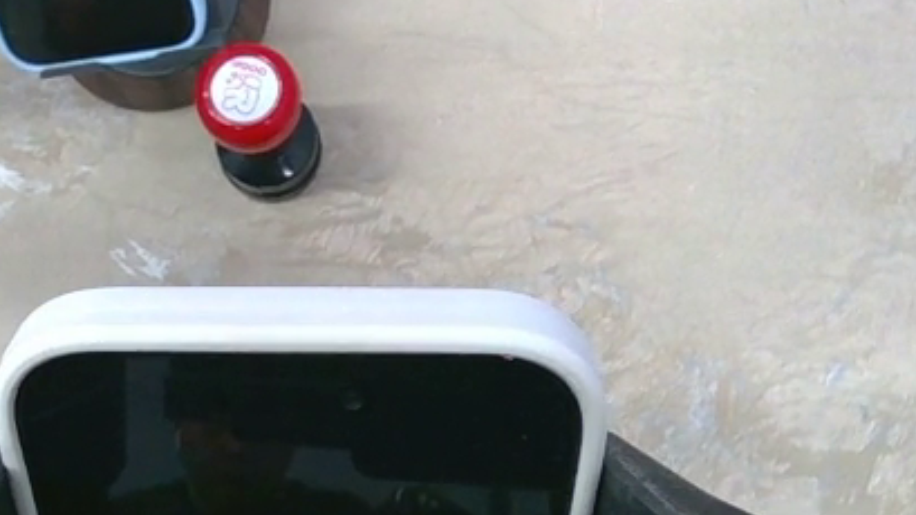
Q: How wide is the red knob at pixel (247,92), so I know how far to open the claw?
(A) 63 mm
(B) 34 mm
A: B
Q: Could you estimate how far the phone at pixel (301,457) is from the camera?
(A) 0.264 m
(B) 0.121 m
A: B
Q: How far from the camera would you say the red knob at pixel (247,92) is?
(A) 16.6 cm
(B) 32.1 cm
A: B
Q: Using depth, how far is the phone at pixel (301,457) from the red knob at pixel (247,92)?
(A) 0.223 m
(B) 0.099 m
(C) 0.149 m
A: A
